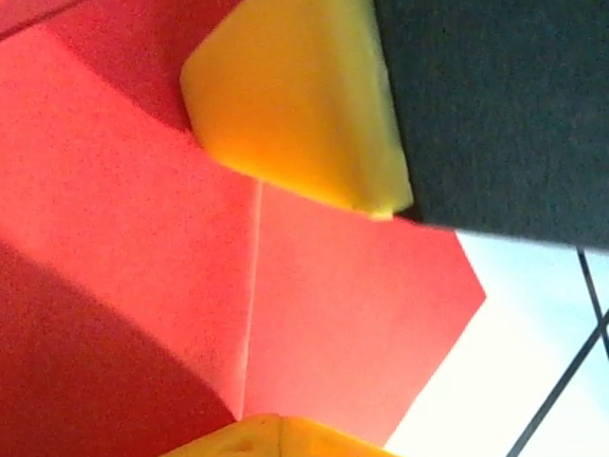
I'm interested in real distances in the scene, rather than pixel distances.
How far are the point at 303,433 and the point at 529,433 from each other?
0.091 meters

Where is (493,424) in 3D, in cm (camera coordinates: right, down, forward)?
(4.6, 4.8, 14.0)

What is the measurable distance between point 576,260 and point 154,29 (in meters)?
0.139

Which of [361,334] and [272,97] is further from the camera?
[361,334]

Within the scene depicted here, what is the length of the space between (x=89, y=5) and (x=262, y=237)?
0.148ft

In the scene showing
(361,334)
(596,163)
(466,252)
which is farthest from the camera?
(466,252)

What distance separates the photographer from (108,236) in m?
0.080

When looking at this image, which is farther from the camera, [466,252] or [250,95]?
[466,252]

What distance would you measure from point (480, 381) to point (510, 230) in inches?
3.25

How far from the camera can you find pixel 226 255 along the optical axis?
0.305ft

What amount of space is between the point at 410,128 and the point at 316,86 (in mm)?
12

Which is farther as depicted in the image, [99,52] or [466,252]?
[466,252]

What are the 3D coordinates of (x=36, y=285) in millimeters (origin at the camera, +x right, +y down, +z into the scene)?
(-36, 8, 73)

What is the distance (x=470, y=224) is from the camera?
0.066 metres

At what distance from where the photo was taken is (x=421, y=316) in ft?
0.409

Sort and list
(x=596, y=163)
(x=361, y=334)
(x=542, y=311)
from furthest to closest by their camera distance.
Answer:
(x=542, y=311) → (x=361, y=334) → (x=596, y=163)

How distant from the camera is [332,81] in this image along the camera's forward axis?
0.063 metres

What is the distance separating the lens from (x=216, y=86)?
8.0 cm

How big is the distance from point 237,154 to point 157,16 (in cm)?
2.6

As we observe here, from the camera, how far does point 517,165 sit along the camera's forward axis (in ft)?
0.206

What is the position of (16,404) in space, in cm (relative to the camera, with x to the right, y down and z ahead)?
(-3.7, 2.3, 7.0)

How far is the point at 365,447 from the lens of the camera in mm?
80

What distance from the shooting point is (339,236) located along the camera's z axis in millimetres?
110
